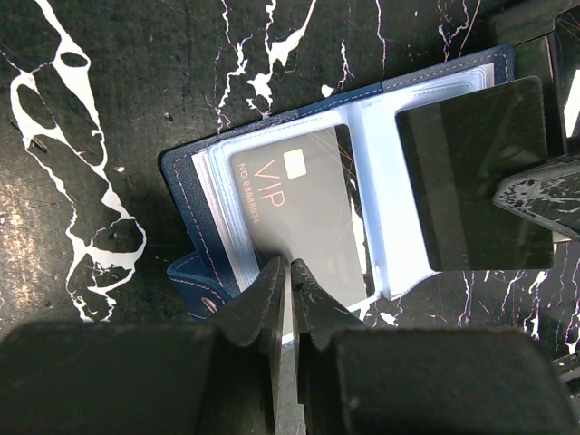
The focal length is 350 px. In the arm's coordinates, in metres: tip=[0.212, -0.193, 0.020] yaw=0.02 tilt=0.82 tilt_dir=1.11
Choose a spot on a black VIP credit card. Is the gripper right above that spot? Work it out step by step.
Black VIP credit card: pixel (299, 208)
Going straight down, the gripper lands at: (286, 266)
Error right in the image: about 0.006 m
Error up in the image: about 0.024 m
Image right, in the arm's axes = (cos(yaw), sin(yaw)) = (cos(0.02), sin(0.02)) = (1.000, 0.020)
Image up, in the arm's axes = (-sin(yaw), cos(yaw)) = (-0.020, 1.000)
Move = error right * image right + error up * image up = 0.006 * (1.000, 0.020) + 0.024 * (-0.020, 1.000) = (0.006, 0.024) m
Target = tip + move = (0.212, -0.193) + (0.006, 0.024) = (0.218, -0.169) m
Distance to move = sqrt(0.006^2 + 0.024^2) = 0.025 m
Lined up (within 0.02 m)? 0.025 >= 0.02, so no
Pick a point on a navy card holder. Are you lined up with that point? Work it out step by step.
Navy card holder: pixel (181, 194)
Going straight down, the gripper lands at: (286, 266)
Error right in the image: about -0.041 m
Error up in the image: about 0.031 m
Image right, in the arm's axes = (cos(yaw), sin(yaw)) = (cos(0.02), sin(0.02)) = (1.000, 0.020)
Image up, in the arm's axes = (-sin(yaw), cos(yaw)) = (-0.020, 1.000)
Move = error right * image right + error up * image up = -0.041 * (1.000, 0.020) + 0.031 * (-0.020, 1.000) = (-0.042, 0.030) m
Target = tip + move = (0.212, -0.193) + (-0.042, 0.030) = (0.170, -0.163) m
Distance to move = sqrt((-0.042)^2 + 0.030^2) = 0.052 m
Lined up (within 0.02 m)? 0.052 >= 0.02, so no
